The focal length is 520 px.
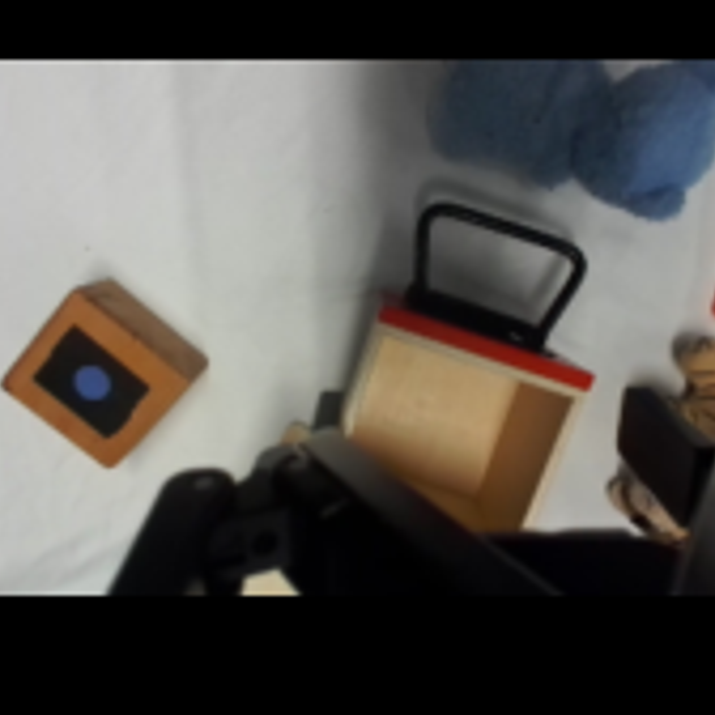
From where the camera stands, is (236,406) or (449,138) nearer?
(449,138)

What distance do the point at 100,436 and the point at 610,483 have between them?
355 mm

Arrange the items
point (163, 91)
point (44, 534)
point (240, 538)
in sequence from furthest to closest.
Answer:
1. point (44, 534)
2. point (163, 91)
3. point (240, 538)

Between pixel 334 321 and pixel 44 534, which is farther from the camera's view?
pixel 44 534

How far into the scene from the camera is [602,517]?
38.3cm

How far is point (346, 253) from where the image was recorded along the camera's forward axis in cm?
33.9

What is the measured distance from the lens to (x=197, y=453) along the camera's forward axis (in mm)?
388

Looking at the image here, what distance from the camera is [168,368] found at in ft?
1.084

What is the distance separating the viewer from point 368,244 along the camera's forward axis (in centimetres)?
33.6

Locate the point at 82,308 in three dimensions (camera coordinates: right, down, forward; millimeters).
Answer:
(-168, -30, 322)

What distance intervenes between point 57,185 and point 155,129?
0.249 ft

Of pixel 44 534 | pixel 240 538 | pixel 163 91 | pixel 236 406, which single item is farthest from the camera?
pixel 44 534

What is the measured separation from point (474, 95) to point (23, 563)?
47.1 centimetres

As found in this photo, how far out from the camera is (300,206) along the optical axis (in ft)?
1.088

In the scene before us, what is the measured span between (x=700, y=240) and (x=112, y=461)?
0.410 m

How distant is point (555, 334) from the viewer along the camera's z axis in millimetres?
344

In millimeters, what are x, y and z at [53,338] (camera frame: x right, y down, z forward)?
(-189, -12, 329)

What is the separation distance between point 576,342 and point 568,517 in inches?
5.37

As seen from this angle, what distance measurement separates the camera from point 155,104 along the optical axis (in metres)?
0.320

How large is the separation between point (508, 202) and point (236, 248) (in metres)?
0.180

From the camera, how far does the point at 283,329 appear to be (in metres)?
0.357

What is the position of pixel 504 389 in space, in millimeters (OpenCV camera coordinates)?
(97, 21, 336)

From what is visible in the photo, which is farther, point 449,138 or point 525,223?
point 525,223
